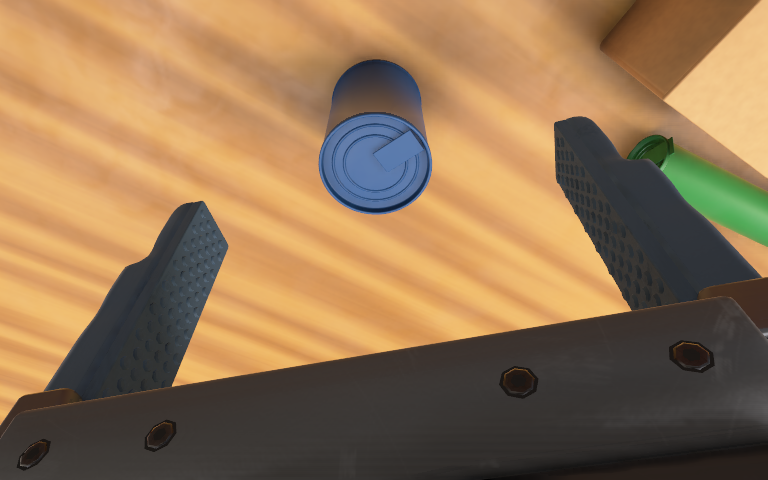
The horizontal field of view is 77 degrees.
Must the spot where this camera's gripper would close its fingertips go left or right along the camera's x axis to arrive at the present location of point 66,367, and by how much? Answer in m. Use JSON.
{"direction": "left", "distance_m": 0.067}

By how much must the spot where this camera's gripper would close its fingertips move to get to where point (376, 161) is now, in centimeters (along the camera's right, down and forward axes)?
(-0.2, -2.7, 10.8)

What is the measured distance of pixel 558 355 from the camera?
6.3cm

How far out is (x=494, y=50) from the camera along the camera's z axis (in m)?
0.31

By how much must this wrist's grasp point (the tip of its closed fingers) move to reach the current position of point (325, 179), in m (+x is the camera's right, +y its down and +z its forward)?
(-0.030, -0.017, 0.113)

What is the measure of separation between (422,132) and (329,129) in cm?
5.0

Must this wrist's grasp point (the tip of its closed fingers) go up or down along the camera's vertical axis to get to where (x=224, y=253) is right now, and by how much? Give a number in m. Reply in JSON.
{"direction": "down", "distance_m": 0.021}

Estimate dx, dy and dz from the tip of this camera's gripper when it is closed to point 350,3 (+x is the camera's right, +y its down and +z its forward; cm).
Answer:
(-1.8, -12.8, 13.9)

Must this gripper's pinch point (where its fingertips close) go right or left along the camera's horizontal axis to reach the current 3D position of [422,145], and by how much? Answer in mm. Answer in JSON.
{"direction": "right", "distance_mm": 23}

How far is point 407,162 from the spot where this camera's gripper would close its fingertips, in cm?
11.2

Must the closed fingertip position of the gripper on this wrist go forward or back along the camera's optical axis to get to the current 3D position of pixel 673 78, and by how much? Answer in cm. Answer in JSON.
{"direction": "forward", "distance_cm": 8.2}

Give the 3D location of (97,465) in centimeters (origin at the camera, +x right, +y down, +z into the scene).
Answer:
(-4.0, 3.1, 6.7)

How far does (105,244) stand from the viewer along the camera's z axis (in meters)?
0.40

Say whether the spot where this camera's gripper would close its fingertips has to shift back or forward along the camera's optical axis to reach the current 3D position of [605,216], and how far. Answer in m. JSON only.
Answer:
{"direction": "back", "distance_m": 0.043}

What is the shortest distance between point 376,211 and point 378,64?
99 mm

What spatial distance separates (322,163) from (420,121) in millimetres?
60

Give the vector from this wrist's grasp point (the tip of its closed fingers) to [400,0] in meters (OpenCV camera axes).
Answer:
(0.012, -0.129, 0.138)

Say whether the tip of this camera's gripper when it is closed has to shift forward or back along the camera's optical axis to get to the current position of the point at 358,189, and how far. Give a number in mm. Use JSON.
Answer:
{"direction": "forward", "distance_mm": 119}

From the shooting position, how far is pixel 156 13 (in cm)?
29.6

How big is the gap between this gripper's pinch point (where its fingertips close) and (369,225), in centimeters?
24.0
